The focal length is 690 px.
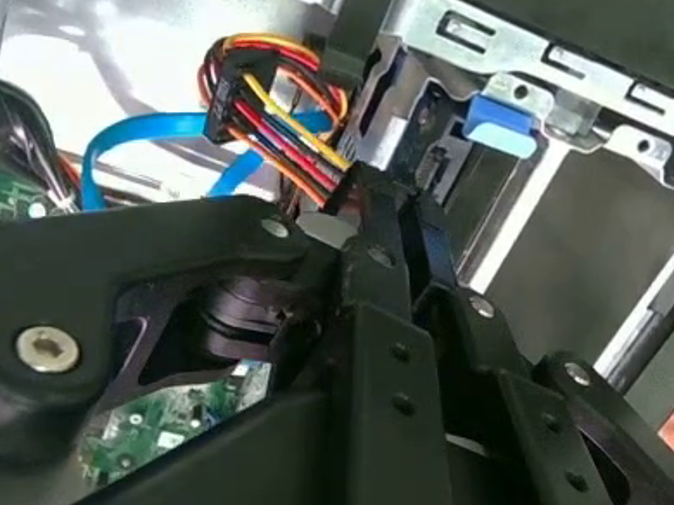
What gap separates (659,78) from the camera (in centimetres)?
14.5

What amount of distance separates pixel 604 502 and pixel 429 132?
0.110 metres

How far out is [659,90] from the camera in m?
0.151

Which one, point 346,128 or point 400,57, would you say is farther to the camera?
point 346,128

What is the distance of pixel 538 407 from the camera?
3.72 inches

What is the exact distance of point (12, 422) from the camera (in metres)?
0.065

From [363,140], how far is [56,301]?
134 millimetres

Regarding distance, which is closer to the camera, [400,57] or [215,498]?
[215,498]

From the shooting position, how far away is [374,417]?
0.077m

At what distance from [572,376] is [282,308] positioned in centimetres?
5.1

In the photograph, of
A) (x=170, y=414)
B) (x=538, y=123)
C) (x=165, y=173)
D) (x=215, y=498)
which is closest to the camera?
(x=215, y=498)

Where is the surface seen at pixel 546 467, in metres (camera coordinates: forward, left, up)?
(0.082, -0.025, -0.026)

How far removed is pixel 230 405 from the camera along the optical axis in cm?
37.9

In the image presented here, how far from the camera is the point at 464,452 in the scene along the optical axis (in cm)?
9.0

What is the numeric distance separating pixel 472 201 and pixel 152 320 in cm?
10.6

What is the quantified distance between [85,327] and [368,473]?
0.034m

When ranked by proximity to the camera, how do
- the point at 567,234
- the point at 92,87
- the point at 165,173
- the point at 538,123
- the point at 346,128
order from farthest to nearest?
the point at 165,173 > the point at 92,87 > the point at 567,234 > the point at 346,128 > the point at 538,123

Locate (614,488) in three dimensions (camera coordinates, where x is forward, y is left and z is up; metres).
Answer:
(0.104, -0.042, -0.036)

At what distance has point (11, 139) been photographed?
0.762 ft

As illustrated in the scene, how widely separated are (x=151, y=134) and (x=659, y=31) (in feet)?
0.426

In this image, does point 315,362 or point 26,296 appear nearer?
point 26,296

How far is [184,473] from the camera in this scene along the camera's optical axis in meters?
0.068

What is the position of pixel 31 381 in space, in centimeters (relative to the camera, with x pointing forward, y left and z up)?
(6.5, 2.9, -1.2)
